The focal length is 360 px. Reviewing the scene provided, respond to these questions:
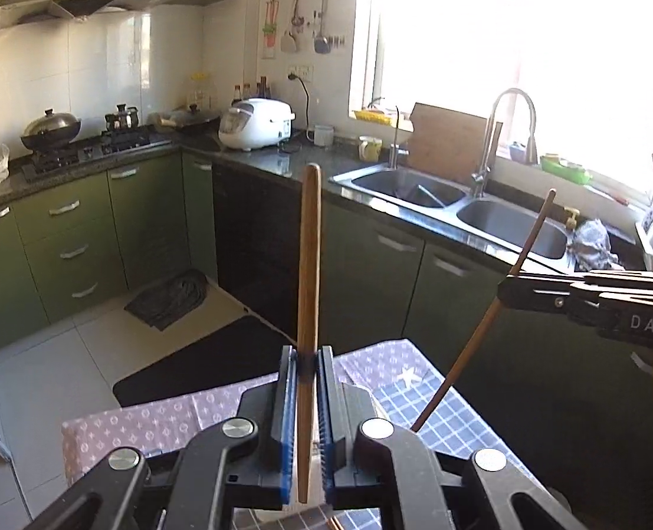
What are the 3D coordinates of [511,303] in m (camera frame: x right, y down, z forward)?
(0.108, 0.022, 0.192)

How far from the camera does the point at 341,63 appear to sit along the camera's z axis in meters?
1.532

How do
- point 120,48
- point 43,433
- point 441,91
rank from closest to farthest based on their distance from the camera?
point 43,433 < point 441,91 < point 120,48

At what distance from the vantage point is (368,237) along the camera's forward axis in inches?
42.54

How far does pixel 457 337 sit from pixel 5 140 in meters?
2.221

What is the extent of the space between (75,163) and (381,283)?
1.405 meters

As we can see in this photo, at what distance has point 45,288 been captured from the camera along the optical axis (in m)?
1.321

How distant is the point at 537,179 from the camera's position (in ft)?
3.872

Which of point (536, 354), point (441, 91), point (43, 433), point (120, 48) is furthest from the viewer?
point (120, 48)

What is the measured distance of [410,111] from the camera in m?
1.513

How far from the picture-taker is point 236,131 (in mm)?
1443

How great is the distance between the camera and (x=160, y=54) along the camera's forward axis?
177.1cm

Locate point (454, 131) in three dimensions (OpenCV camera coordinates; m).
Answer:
(0.510, -0.524, 1.305)

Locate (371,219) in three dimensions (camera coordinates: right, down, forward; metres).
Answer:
(0.133, -0.132, 1.048)

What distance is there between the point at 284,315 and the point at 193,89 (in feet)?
5.114

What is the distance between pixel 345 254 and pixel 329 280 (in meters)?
0.142

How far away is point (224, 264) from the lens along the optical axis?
1731mm

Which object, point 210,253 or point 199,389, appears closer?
point 199,389

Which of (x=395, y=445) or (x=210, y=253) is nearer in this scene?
(x=395, y=445)

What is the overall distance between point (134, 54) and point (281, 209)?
4.744 feet

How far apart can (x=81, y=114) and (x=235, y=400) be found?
1914 millimetres

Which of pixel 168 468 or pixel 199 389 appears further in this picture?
pixel 199 389

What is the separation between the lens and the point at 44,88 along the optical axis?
131.5 cm
